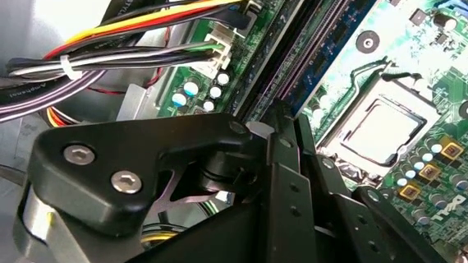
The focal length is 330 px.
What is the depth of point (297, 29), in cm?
16.1
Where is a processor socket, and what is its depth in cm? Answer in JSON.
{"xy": [389, 117], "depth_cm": 18.4}
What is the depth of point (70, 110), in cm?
20.3
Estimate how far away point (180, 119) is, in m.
0.10
